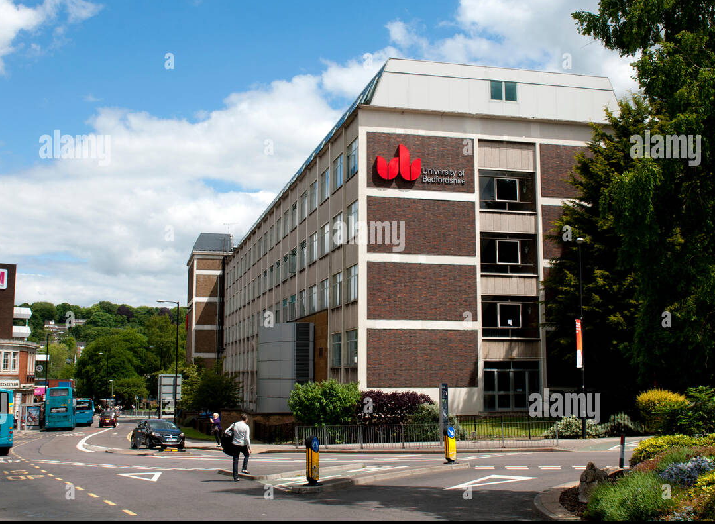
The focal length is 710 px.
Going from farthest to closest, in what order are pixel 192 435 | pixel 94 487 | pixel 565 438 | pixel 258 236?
1. pixel 258 236
2. pixel 192 435
3. pixel 565 438
4. pixel 94 487

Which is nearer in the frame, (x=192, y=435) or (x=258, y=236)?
(x=192, y=435)

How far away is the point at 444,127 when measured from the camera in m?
39.5

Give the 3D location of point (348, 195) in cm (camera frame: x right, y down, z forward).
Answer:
(-52, -382, 4047)

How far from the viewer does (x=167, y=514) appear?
1269cm

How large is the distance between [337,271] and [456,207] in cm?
811

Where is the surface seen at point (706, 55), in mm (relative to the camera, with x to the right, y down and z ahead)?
(6199, -3665, 12502)

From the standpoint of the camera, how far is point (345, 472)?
18872mm

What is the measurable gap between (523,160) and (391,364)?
14157 millimetres

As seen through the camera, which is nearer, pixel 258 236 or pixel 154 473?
pixel 154 473

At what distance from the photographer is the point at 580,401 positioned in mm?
36624

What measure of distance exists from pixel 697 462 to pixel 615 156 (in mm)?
26874

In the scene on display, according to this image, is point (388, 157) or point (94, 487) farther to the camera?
point (388, 157)

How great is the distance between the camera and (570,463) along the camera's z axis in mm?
22905

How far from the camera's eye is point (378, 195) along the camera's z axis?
38.2 metres

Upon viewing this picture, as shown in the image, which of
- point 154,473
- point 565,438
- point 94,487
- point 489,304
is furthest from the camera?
point 489,304

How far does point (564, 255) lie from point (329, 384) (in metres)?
14.5

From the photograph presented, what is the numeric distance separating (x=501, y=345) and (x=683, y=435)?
23.4 meters

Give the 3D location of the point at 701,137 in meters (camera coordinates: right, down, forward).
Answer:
(5.77, -2.09, 11.78)

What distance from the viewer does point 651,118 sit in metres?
15.2

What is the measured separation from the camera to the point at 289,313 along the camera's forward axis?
55.1 metres

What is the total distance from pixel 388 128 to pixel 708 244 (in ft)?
92.5

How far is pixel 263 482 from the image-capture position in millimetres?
18000
